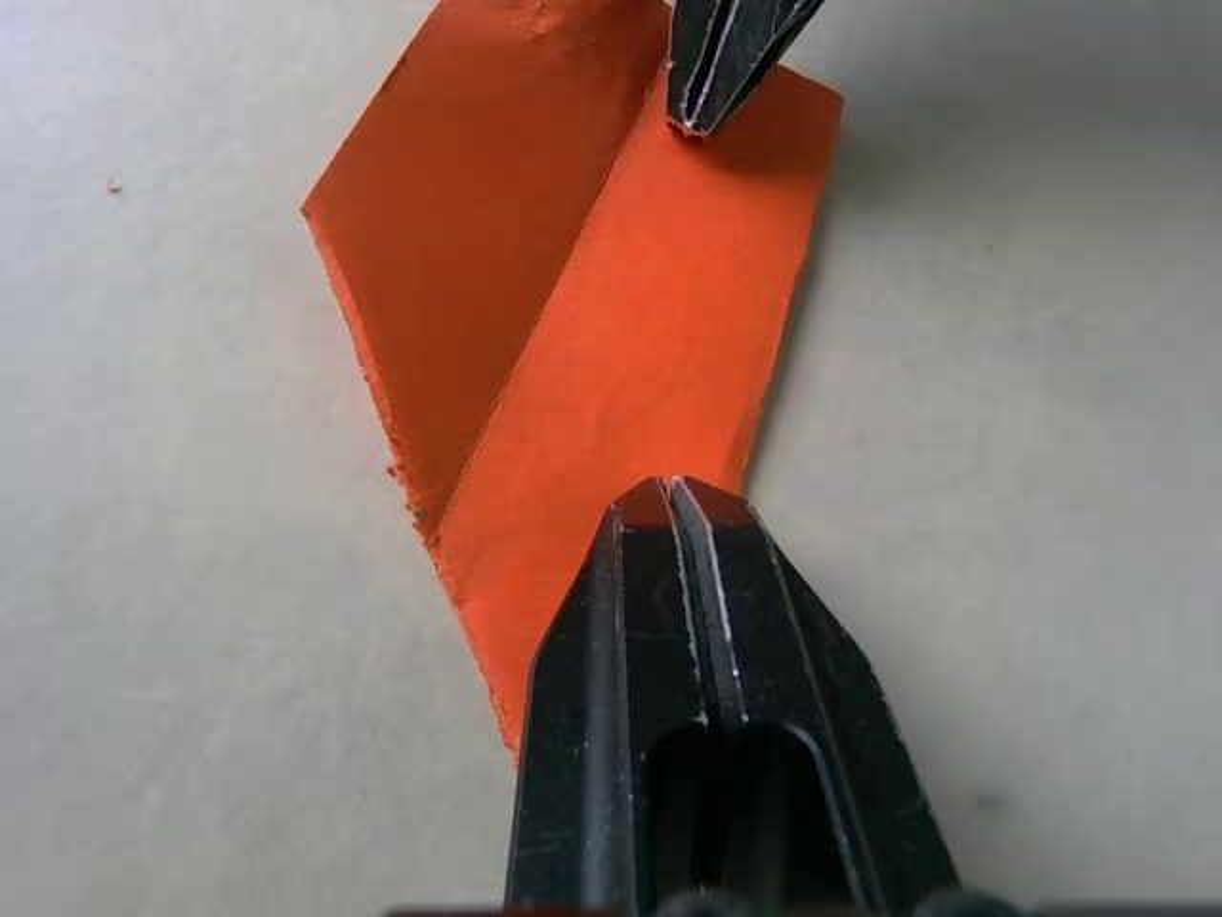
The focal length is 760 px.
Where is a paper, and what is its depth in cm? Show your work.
Position in the image: (562, 276)
Edges: (342, 305), (756, 421)
Size in the image = √((756 − 342)² + (421 − 305)²) = 430 px
True size ≈ 6.3 cm
Depth = focal length × true size ÷ size in the image = 760 × 6.3 ÷ 430 = 11.1 cm
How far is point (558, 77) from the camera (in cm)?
13.1
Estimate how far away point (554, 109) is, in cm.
12.9
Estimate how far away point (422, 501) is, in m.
0.100
